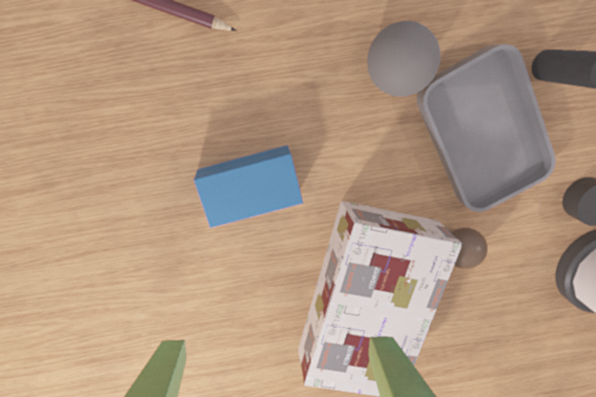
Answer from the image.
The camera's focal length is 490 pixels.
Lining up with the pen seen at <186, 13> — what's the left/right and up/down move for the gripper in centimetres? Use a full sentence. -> Pointing the fingers straight at the pen seen at <186, 13> calls for a shift of 6.8 cm to the left and 9.9 cm up.
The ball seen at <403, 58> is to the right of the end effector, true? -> yes
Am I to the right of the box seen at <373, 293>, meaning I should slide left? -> no
